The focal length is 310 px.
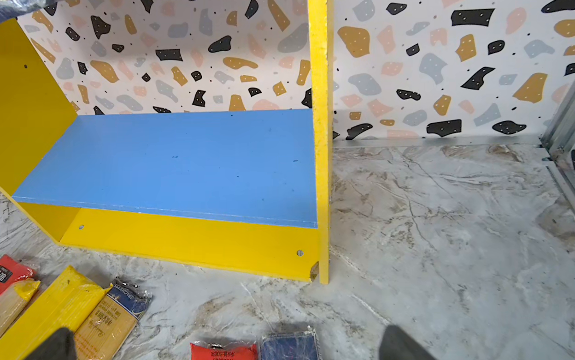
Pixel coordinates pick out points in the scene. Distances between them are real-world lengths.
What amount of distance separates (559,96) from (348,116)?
0.32 meters

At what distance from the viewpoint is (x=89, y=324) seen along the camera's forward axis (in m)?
0.42

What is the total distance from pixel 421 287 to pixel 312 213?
0.643 ft

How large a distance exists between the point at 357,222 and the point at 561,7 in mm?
388

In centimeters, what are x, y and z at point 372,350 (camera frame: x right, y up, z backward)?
(9.8, -19.3, -41.5)

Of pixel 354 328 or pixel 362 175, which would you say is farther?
pixel 362 175

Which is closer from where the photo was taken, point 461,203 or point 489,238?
point 489,238

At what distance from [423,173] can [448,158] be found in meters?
0.06

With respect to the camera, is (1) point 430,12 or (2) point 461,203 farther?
(2) point 461,203

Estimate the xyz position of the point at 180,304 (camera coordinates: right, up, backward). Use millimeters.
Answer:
(-165, -178, -460)

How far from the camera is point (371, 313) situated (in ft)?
1.45

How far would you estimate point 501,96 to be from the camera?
0.60 meters

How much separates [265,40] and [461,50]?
0.31 meters

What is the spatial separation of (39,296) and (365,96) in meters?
0.64

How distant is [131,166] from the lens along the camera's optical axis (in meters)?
0.45

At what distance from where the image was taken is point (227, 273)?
1.602ft

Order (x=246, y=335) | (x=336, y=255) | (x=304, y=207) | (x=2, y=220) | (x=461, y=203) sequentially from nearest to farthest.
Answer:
1. (x=304, y=207)
2. (x=246, y=335)
3. (x=336, y=255)
4. (x=461, y=203)
5. (x=2, y=220)

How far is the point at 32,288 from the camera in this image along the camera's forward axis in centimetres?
43.5

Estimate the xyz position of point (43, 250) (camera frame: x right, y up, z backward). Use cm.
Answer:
(-48.0, -13.1, -53.6)

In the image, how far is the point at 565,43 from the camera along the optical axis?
0.53m

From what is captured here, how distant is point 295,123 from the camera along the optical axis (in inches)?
18.84

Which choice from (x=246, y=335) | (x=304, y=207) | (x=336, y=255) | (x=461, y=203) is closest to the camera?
(x=304, y=207)

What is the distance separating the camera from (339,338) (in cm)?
42.5
